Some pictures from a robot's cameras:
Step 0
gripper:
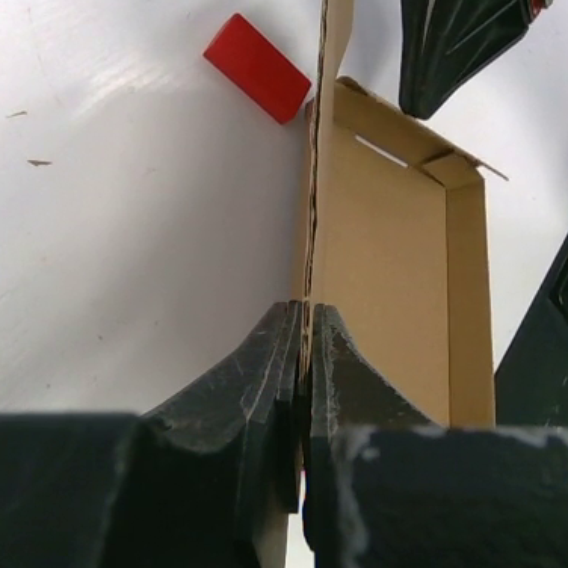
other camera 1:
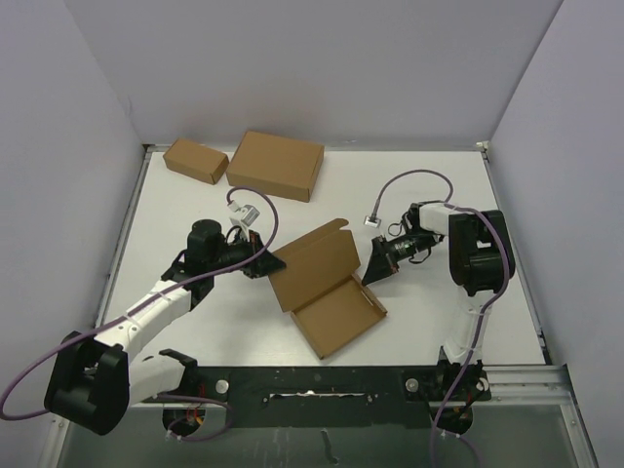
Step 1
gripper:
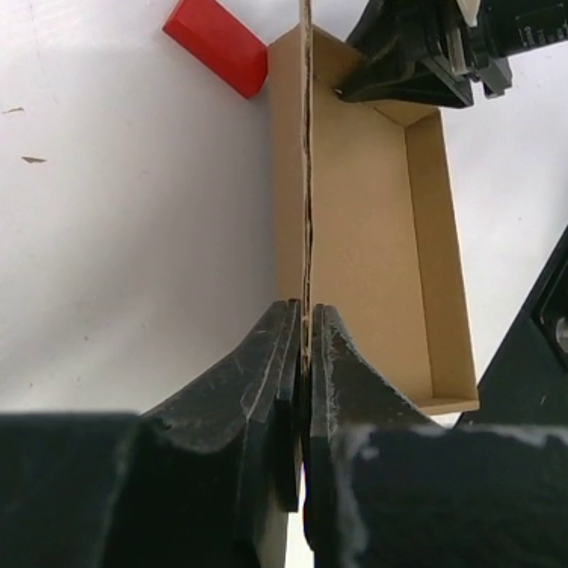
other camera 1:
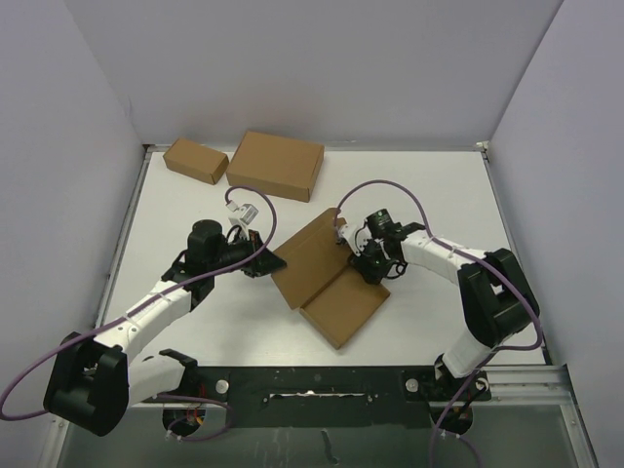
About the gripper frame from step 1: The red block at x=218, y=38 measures 3.1 centimetres across.
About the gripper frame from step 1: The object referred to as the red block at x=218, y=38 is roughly 5.8 centimetres long.
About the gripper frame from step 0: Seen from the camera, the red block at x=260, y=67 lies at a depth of 32.3 centimetres.
